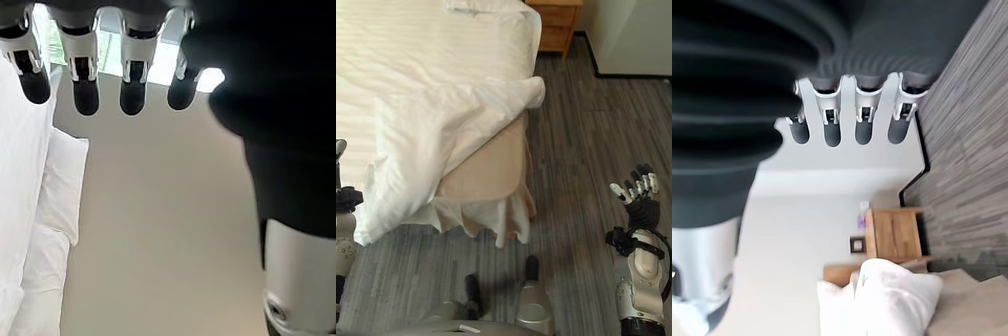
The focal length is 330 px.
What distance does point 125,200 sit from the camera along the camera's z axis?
65.62 inches

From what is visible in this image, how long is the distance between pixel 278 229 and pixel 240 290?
174.3 cm

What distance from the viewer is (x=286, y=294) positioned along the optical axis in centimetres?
12.2

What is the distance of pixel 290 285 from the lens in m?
0.118

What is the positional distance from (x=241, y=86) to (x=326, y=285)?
0.073 meters

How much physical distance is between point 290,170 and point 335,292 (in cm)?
5.2

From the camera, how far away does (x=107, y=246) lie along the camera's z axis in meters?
1.571

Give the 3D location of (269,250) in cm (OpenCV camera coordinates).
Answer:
(3.4, 2.8, 11.6)

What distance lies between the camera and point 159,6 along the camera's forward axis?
10.4cm

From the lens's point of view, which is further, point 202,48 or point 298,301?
point 298,301

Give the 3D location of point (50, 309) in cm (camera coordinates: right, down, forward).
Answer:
(-48.5, 58.6, 129.9)

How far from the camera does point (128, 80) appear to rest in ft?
0.616

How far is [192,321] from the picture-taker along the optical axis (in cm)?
158.6

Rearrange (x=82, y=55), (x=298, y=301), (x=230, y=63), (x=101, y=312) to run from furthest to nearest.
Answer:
(x=101, y=312), (x=82, y=55), (x=298, y=301), (x=230, y=63)

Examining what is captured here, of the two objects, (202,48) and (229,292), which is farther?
(229,292)

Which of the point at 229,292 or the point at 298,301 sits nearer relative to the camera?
the point at 298,301

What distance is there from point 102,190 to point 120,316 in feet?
2.000

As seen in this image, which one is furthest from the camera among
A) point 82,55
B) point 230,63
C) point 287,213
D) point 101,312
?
point 101,312

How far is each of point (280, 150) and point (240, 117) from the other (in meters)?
0.013

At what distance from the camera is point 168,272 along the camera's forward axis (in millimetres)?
1626

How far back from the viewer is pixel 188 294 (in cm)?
162.1

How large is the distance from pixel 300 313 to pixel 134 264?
1.538 m

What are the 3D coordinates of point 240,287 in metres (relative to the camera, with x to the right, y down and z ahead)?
(0.368, 0.617, 1.713)
